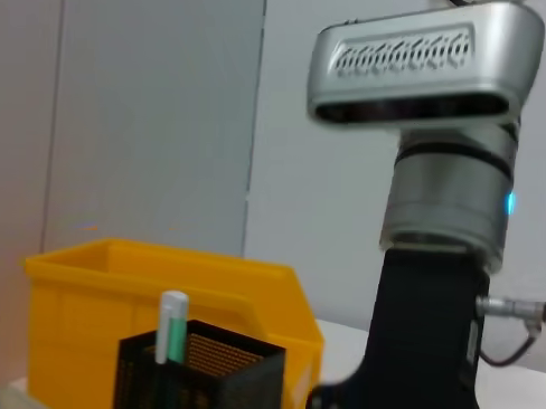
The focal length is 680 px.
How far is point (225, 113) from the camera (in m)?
0.902
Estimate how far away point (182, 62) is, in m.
0.800
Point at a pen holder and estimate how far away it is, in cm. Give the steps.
Pixel: (224, 355)
Opposite edges: (118, 364), (283, 364)
Size in the image = 283 - 118 = 165 px
Actual size: about 9.6 cm
Distance = focal length * actual size / size in the image = 680 * 9.6 / 165 = 39.6 cm
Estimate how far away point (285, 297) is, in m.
0.597
